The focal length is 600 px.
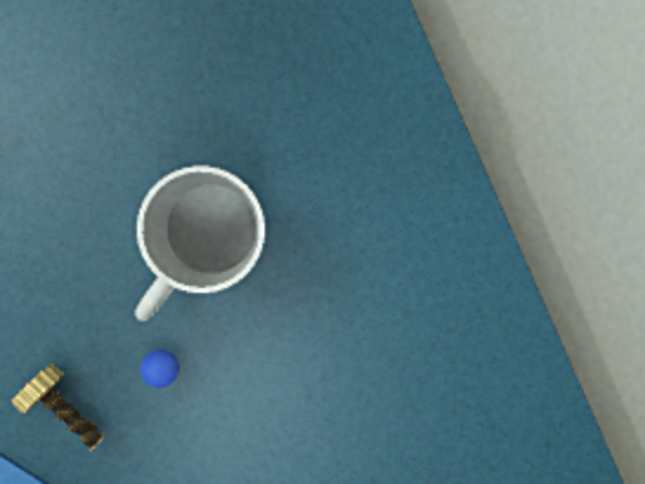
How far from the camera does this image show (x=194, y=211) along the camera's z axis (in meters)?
0.45

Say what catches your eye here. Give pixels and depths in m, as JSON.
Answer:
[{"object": "ball", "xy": [159, 369], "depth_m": 0.428}, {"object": "bolt", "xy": [57, 404], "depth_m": 0.424}, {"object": "mug", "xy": [197, 234], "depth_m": 0.453}]

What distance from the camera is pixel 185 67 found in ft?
1.49

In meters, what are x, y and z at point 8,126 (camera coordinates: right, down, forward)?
(-0.235, -0.087, 0.437)

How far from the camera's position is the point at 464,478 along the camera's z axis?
19.23 inches

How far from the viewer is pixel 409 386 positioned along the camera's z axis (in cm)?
48.1

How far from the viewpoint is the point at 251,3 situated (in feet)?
1.50

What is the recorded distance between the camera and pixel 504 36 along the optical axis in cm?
44.2

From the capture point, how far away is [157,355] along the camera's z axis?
43.3 cm

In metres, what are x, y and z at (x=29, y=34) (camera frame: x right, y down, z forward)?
(-0.219, -0.155, 0.437)

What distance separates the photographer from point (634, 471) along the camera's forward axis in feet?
1.86
